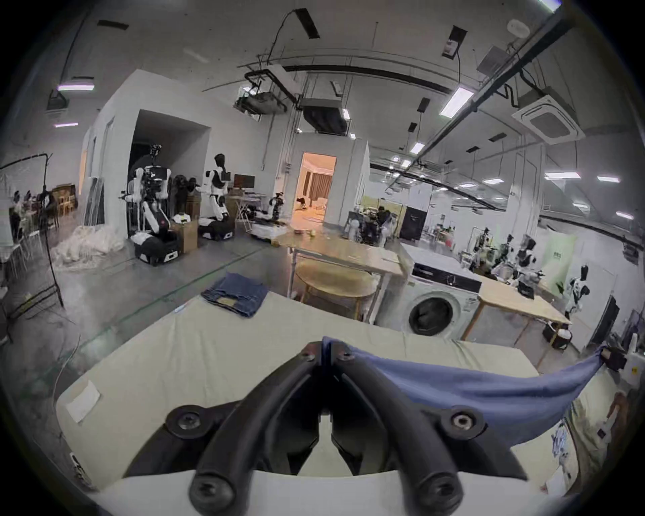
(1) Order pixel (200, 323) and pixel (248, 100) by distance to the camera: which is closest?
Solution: pixel (200, 323)
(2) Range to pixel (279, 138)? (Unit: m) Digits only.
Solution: 4.96
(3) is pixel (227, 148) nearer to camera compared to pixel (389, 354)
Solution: No.
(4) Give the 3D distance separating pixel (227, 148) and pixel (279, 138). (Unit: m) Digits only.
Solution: 1.70
